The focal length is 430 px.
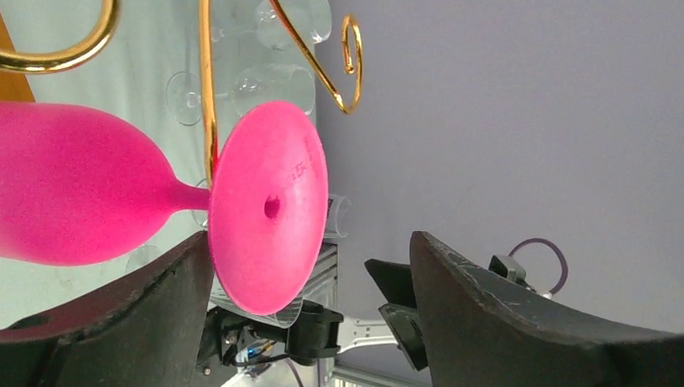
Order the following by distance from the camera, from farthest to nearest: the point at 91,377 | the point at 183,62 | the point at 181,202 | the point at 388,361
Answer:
the point at 388,361 > the point at 183,62 > the point at 181,202 > the point at 91,377

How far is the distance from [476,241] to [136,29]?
69.8cm

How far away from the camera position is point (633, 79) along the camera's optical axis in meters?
0.718

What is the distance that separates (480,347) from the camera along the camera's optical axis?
0.089 m

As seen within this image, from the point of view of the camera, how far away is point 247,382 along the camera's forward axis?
0.700 m

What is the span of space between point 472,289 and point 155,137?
49.5 cm

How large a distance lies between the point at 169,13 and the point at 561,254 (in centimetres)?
76.0

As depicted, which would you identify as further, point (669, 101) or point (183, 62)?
point (669, 101)

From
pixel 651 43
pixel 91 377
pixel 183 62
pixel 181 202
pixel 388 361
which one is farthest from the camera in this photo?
pixel 388 361

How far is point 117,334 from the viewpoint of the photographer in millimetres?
73

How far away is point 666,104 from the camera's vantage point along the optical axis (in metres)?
0.705

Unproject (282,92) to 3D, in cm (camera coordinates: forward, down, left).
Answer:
(47.7, -11.5, 6.8)

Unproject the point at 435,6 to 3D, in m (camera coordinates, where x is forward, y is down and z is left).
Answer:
(0.826, -0.364, -0.181)

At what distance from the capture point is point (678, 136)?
2.314 ft

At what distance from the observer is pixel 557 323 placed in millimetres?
69

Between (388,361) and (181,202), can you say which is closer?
(181,202)

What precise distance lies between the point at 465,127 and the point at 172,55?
1.822 ft

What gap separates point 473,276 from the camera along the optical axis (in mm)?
99

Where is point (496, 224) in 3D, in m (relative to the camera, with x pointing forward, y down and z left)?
(0.841, 0.060, -0.299)

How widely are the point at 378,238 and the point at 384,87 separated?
1.070ft

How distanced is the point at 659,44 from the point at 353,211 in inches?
24.30

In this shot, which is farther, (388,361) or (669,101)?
(388,361)

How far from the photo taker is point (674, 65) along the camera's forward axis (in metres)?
0.693
